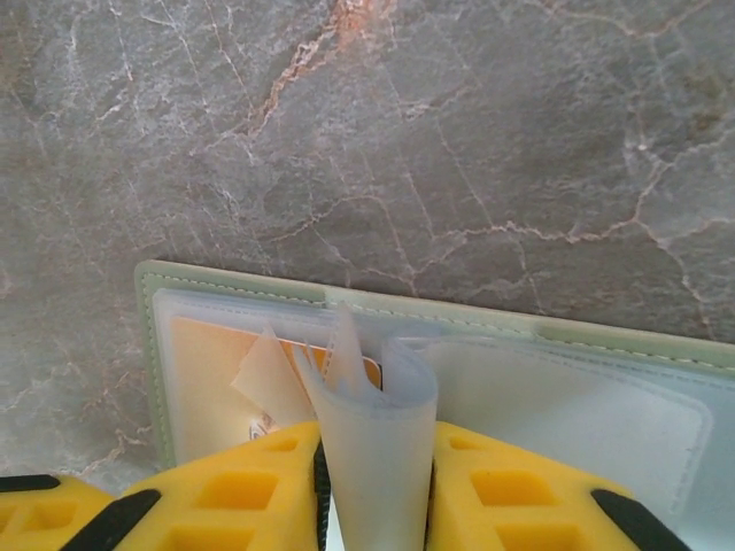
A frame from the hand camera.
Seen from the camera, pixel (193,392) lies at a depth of 12.6 cm.
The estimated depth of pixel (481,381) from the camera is 8.7 cm.
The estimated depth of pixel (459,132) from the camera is 7.8 cm.
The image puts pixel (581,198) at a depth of 7.3 cm.
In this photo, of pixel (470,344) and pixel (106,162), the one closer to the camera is pixel (470,344).
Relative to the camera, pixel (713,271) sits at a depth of 6.8 cm.
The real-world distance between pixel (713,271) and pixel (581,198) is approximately 2.2 cm.
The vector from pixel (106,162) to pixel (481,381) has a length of 10.9 cm.
